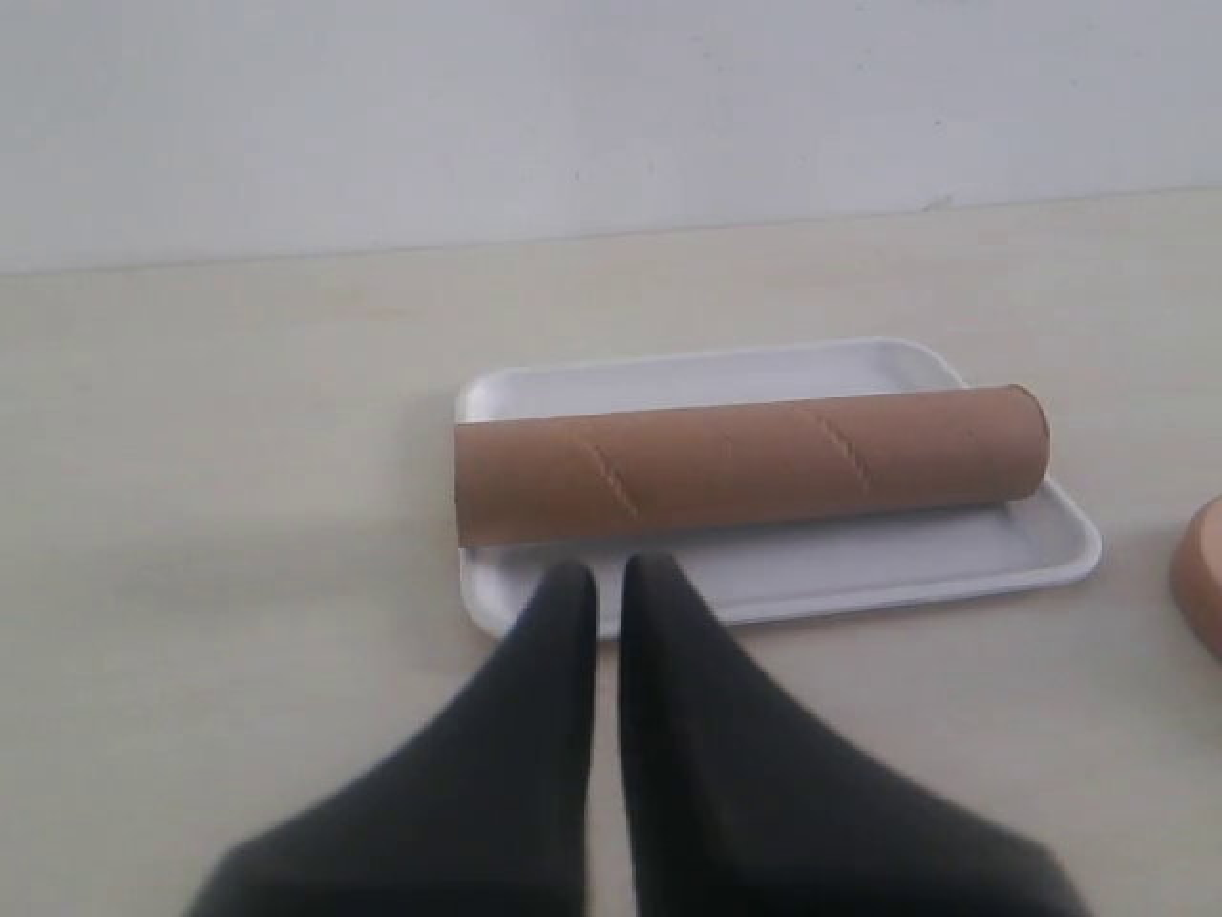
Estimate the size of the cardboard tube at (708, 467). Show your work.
Physical size ≈ 24.5 cm
Endpoints: (457, 485), (1049, 444)
Size in the image = √((1049 − 457)² + (485 − 444)²) = 593 px
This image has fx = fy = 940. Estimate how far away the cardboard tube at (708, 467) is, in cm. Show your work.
Depth = focal length × physical size ÷ size in the image = 940 × 24.5 ÷ 593 = 38.8 cm
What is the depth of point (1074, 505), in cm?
40.4
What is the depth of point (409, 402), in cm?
49.7
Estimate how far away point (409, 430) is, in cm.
47.3
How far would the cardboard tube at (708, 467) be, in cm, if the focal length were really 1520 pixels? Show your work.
Depth = focal length × physical size ÷ size in the image = 1520 × 24.5 ÷ 593 = 62.8 cm
